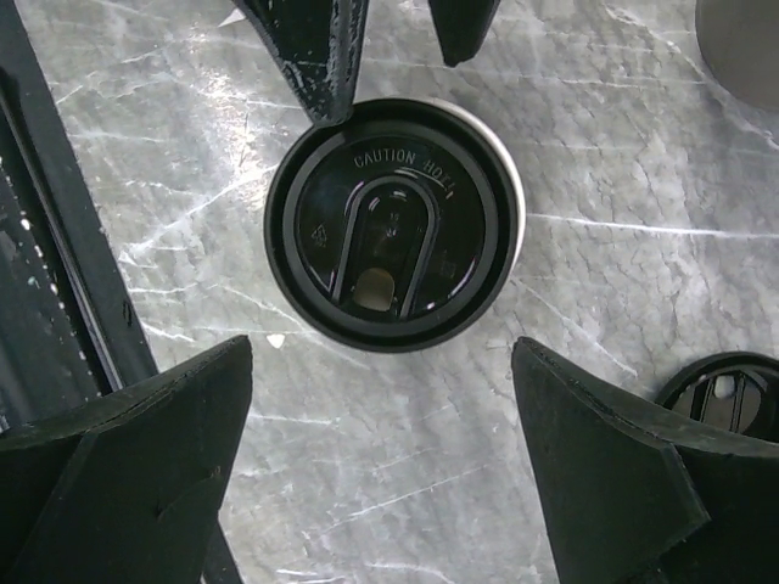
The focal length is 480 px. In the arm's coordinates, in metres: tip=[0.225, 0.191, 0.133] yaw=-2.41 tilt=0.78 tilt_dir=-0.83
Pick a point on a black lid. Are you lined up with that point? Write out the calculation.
Black lid: pixel (393, 222)
Where the gripper would land if lowered vertically: (383, 340)
Error right in the picture ≈ 0.004 m
Error up in the picture ≈ 0.040 m
Picture right, in the arm's axes = (cos(yaw), sin(yaw)) = (cos(-2.41), sin(-2.41)) = (-0.744, -0.668)
Picture up, in the arm's axes = (-sin(yaw), cos(yaw)) = (0.668, -0.744)
Move = error right × picture right + error up × picture up = 0.004 × (-0.744, -0.668) + 0.040 × (0.668, -0.744) = (0.024, -0.032) m
Target = tip + move = (0.225, 0.191) + (0.024, -0.032) = (0.249, 0.159) m
Length of the move = √(0.024² + (-0.032)²) = 0.040 m
Lined up (within 0.02 m)? 0.040 ≥ 0.02, so no
